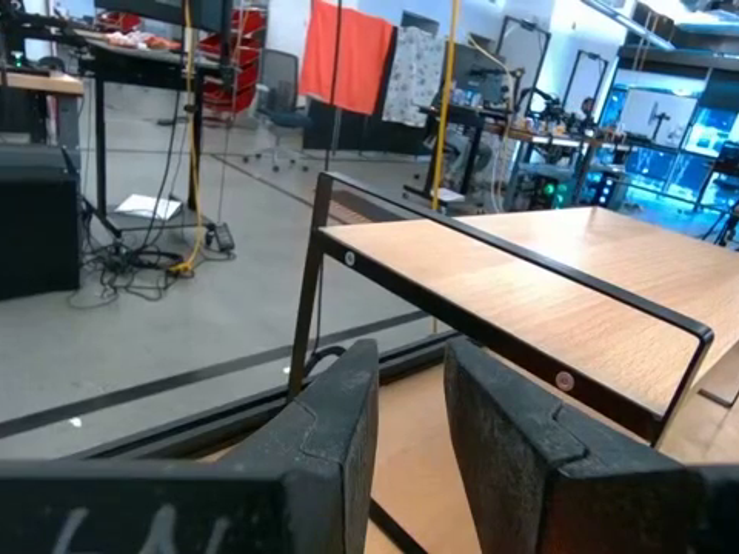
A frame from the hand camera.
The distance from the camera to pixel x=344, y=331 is 87.5 inches.
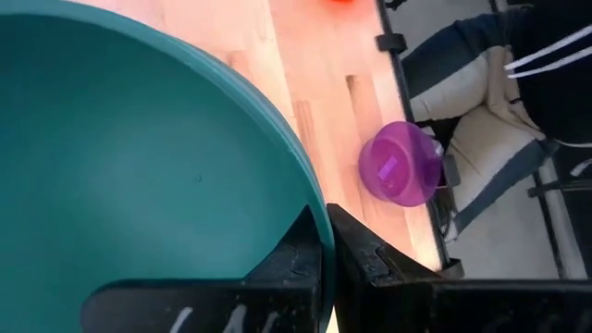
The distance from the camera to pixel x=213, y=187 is 5.1 inches.
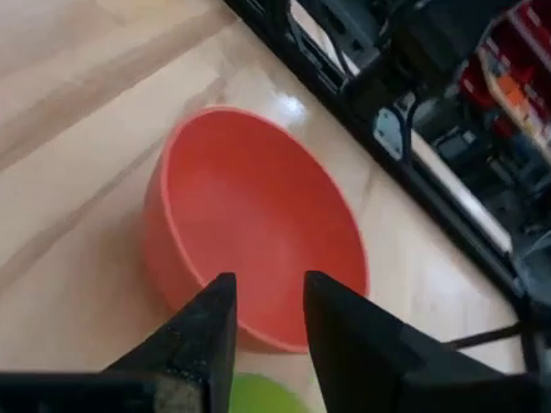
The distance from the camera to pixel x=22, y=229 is 7.9 inches.
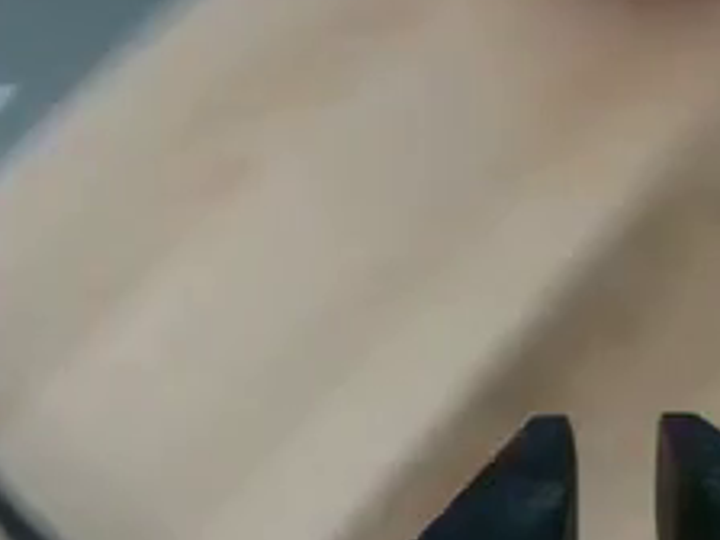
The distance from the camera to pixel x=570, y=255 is 14.1 inches.
